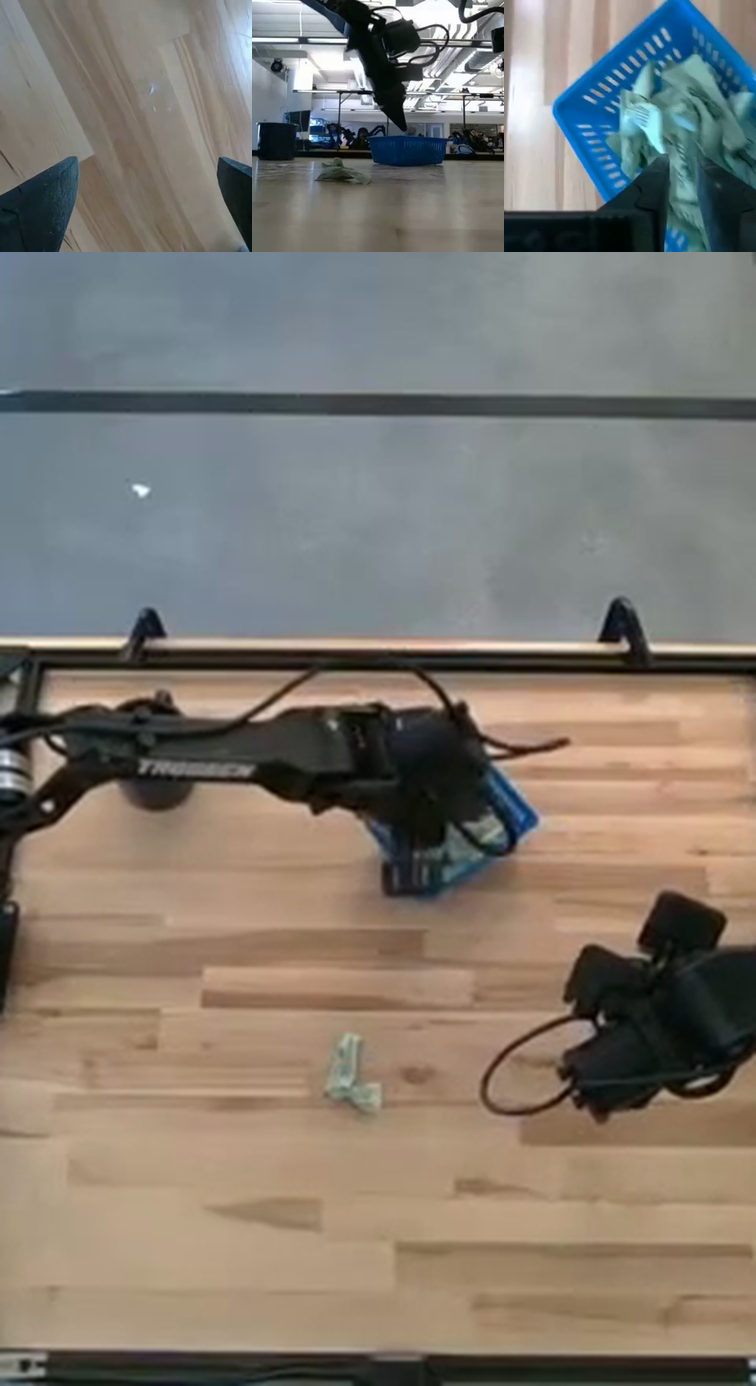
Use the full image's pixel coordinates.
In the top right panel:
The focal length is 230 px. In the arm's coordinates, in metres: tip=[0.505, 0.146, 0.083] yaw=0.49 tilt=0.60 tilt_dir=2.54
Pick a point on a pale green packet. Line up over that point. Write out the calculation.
Pale green packet: at (682, 203)
Where the gripper would land: (691, 167)
Offset right in the image ≈ -0.007 m
Offset up in the image ≈ -0.020 m
Image right, in the arm's axes = (cos(yaw), sin(yaw)) = (cos(0.49), sin(0.49)) = (0.882, 0.471)
Image up, in the arm's axes = (-sin(yaw), cos(yaw)) = (-0.471, 0.882)
Move = offset right × image right + offset up × image up = -0.007 × (0.882, 0.471) + (-0.020) × (-0.471, 0.882) = (0.003, -0.021) m
New position = tip + move = (0.505, 0.146) + (0.003, -0.021) = (0.508, 0.125) m
Distance to move = √(0.003² + (-0.021)²) = 0.021 m
Already lined up (within 0.02 m)? 0.021 ≥ 0.02, so no
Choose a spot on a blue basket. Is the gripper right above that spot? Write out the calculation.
Blue basket: at (579, 105)
Where the gripper would land: (691, 167)
Offset right in the image ≈ -0.077 m
Offset up in the image ≈ 0.042 m
Image right, in the arm's axes = (cos(yaw), sin(yaw)) = (cos(0.49), sin(0.49)) = (0.882, 0.471)
Image up, in the arm's axes = (-sin(yaw), cos(yaw)) = (-0.471, 0.882)
Move = offset right × image right + offset up × image up = -0.077 × (0.882, 0.471) + 0.042 × (-0.471, 0.882) = (-0.088, 0.001) m
New position = tip + move = (0.505, 0.146) + (-0.088, 0.001) = (0.417, 0.147) m
Distance to move = √((-0.088)² + 0.001²) = 0.088 m
Lined up (within 0.02 m)? 0.088 ≥ 0.02, so no
